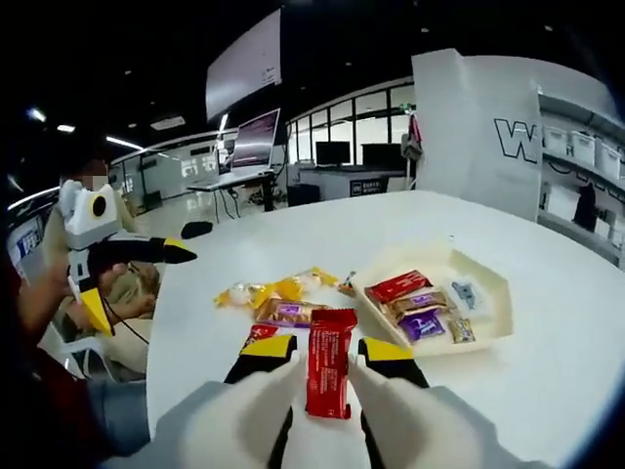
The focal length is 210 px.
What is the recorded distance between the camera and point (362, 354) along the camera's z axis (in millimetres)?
88

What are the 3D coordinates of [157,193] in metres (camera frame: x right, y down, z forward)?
(-4.569, -1.399, 4.148)

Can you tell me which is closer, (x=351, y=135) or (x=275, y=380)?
(x=275, y=380)

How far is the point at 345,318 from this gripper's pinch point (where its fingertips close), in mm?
11

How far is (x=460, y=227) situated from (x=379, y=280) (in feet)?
1.34

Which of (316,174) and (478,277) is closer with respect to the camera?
(478,277)

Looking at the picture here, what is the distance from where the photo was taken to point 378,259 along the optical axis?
0.977ft

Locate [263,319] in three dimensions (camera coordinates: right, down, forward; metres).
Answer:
(-0.070, 0.085, 0.216)

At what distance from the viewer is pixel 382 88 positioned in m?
3.04

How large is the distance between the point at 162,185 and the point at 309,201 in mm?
4651

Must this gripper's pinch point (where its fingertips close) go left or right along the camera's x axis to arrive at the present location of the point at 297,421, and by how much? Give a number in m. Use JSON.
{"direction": "left", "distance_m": 0.032}

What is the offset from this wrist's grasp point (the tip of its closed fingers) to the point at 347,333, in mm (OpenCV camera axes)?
(4, 4, 1)

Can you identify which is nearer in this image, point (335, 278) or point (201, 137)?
point (335, 278)

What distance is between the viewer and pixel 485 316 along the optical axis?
0.582 feet

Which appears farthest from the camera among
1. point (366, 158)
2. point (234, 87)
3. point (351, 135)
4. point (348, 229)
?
point (351, 135)

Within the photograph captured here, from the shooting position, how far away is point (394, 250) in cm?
32.7

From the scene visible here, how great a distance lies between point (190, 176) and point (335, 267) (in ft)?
19.42

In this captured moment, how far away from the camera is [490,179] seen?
1.78m

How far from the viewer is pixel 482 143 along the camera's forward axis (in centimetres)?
171.1

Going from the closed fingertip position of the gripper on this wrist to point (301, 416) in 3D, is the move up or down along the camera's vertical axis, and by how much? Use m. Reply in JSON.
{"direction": "down", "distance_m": 0.079}

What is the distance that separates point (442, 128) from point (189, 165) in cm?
578.6

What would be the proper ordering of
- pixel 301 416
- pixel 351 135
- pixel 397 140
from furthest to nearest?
pixel 351 135
pixel 397 140
pixel 301 416

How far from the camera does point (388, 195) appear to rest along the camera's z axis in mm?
869

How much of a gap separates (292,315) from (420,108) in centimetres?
300.1

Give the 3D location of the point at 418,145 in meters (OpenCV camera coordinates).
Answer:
(1.208, -1.286, 2.236)

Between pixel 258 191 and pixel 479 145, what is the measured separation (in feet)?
13.76

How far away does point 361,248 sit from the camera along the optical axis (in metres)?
0.39
